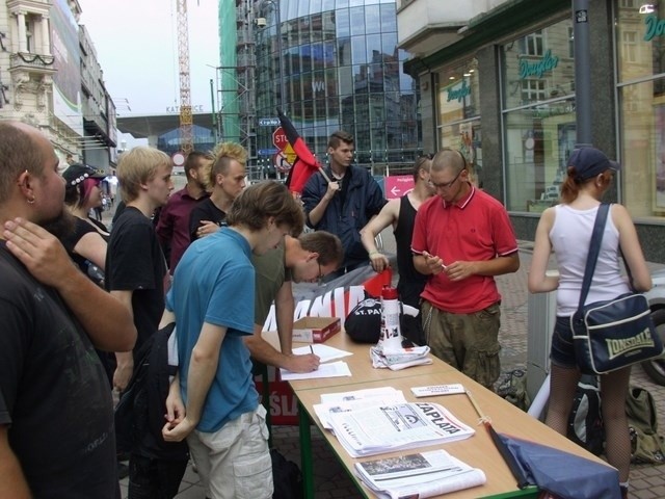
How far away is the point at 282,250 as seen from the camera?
11.1 feet

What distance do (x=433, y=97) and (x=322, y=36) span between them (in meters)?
34.2

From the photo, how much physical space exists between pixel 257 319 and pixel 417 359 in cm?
86

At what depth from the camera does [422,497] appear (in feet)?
6.41

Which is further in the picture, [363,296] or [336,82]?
[336,82]

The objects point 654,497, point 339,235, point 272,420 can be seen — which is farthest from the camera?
point 339,235

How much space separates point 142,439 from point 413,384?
124 centimetres

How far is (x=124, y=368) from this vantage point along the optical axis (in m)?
3.48

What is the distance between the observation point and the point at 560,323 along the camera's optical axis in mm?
3318

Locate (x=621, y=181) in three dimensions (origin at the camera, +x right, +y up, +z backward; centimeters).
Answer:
(500, 118, -1130)

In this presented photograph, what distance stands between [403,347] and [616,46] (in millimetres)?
9629

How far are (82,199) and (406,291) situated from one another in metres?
2.28

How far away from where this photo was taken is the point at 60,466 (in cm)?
151

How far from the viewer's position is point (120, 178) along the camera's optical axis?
3.62 metres

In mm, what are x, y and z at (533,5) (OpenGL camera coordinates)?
(3932, 4765, -12797)

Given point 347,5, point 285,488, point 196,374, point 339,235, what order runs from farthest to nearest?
point 347,5 → point 339,235 → point 285,488 → point 196,374

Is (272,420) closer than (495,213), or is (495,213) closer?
(495,213)

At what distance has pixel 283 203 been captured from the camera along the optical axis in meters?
2.61

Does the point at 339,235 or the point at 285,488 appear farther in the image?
the point at 339,235

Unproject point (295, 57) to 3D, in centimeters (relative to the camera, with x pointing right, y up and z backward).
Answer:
(-294, 1526, -5209)

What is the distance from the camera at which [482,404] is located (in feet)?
9.11

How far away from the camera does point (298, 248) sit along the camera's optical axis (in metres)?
3.47

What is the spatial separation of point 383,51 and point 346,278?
47171mm
